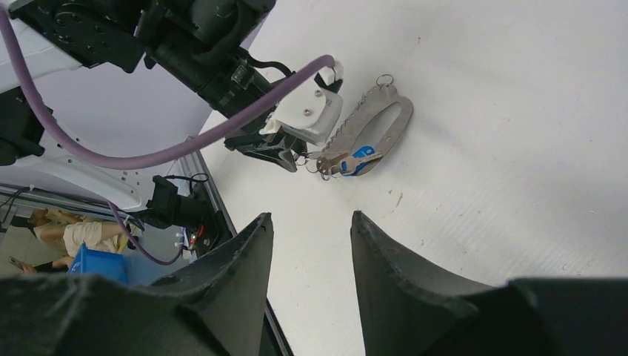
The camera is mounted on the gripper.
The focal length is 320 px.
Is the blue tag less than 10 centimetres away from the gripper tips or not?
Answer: no
